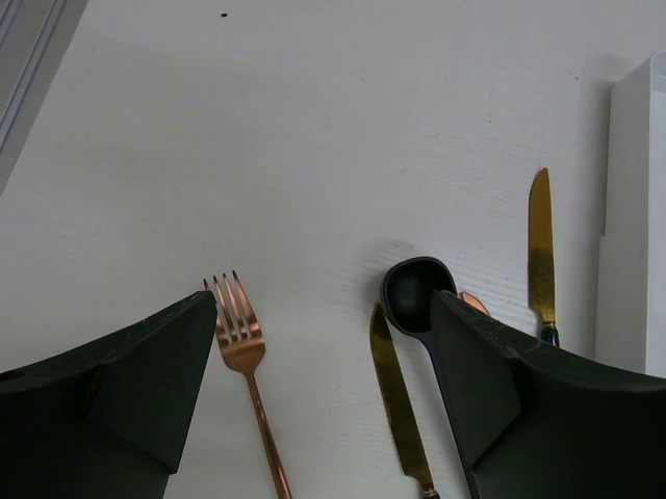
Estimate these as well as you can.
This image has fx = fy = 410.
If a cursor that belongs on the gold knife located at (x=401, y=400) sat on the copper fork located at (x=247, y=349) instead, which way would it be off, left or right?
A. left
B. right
A. left
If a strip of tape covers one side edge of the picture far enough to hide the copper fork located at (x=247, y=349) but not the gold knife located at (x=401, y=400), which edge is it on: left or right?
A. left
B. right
A. left
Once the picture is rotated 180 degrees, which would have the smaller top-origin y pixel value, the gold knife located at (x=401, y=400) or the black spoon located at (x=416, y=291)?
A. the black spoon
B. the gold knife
B. the gold knife
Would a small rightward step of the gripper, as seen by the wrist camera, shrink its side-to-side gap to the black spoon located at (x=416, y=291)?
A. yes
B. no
A. yes
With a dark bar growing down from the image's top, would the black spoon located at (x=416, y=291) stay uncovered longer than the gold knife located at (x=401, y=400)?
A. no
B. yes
A. no
